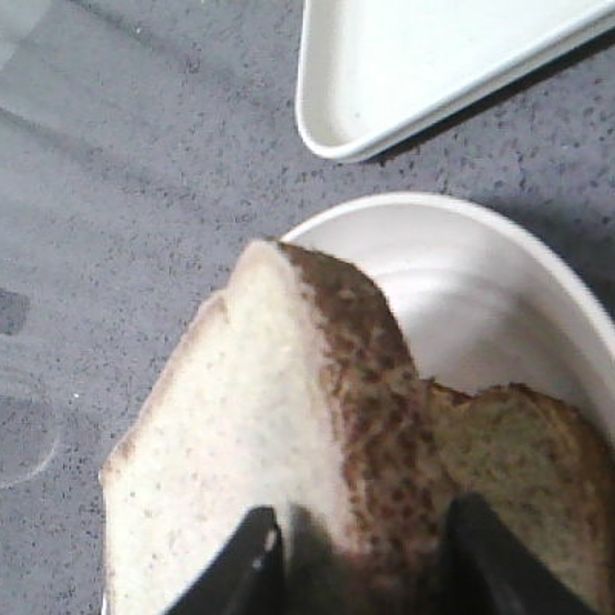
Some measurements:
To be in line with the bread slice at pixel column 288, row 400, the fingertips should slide 13 mm left.
